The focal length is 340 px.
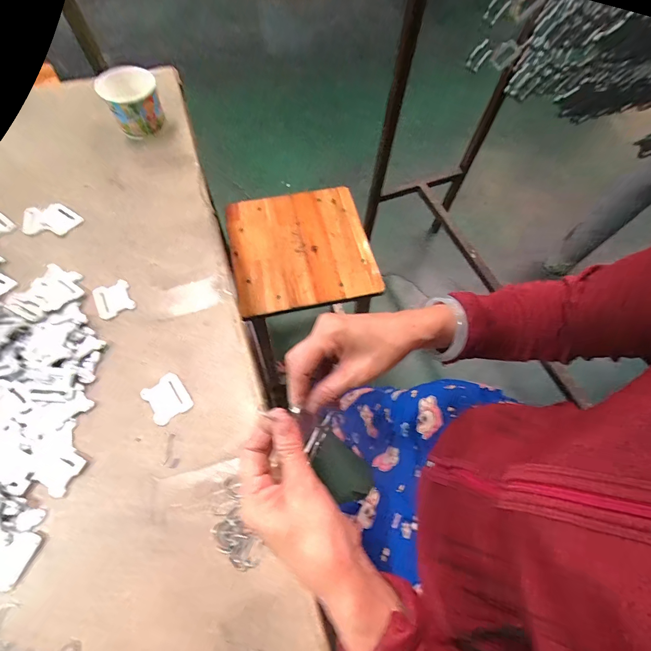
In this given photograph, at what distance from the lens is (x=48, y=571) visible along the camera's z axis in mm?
346

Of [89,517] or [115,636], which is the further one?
[89,517]

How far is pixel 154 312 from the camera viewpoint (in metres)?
0.476

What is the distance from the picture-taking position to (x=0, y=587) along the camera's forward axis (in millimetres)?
339

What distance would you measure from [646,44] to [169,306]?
0.873m

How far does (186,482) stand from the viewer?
38.5cm

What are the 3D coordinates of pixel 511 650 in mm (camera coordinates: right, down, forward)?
(153, 267, 282)

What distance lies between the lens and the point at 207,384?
43.4 centimetres

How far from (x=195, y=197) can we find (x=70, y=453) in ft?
1.290

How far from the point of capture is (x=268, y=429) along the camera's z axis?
26.2 cm

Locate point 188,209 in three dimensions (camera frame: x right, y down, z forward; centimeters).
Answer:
(-21.3, -18.1, 53.5)

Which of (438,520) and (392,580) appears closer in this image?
(392,580)

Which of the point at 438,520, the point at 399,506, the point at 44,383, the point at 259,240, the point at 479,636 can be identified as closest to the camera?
the point at 479,636

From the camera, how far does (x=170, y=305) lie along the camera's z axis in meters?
0.480

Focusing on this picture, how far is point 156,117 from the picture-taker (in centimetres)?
59.7

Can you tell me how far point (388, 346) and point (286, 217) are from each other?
0.556m

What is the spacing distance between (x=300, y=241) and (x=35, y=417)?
1.729ft

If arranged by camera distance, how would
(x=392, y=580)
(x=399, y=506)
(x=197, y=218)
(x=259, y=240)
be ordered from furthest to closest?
(x=259, y=240), (x=197, y=218), (x=399, y=506), (x=392, y=580)

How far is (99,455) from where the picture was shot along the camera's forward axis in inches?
15.55

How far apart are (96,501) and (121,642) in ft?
0.432

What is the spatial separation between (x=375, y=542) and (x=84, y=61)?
53.94 inches

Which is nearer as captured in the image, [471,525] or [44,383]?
[471,525]

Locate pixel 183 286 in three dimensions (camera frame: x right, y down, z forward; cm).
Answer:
(-20.2, -5.6, 49.1)
